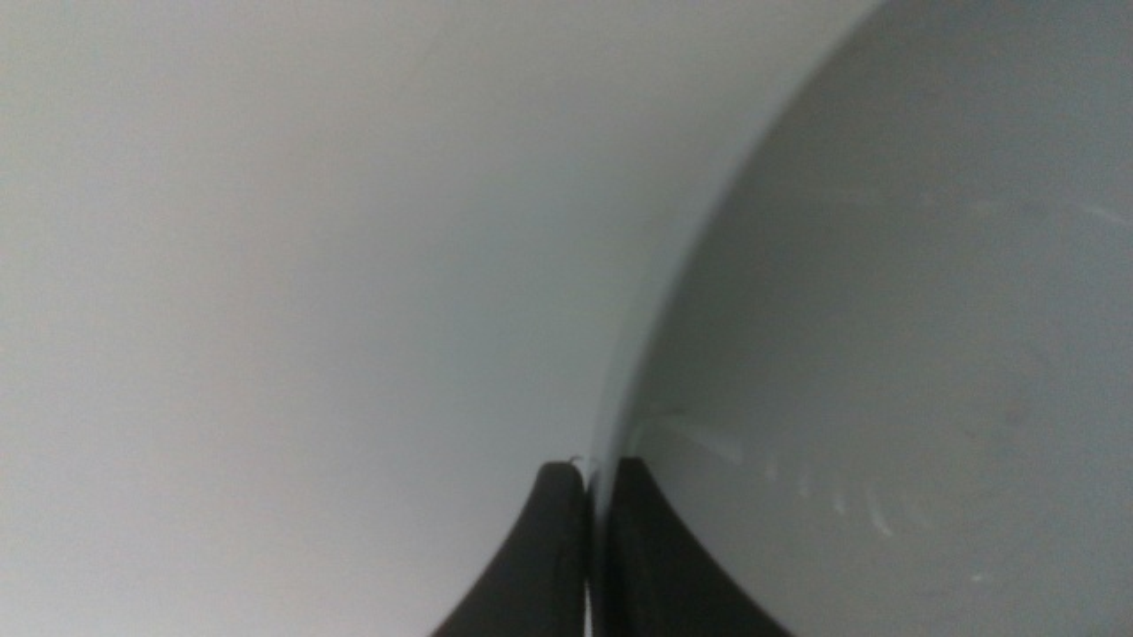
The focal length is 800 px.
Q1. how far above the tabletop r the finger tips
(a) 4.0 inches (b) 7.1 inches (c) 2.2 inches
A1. c

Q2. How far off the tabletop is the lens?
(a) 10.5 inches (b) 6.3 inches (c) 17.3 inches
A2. b

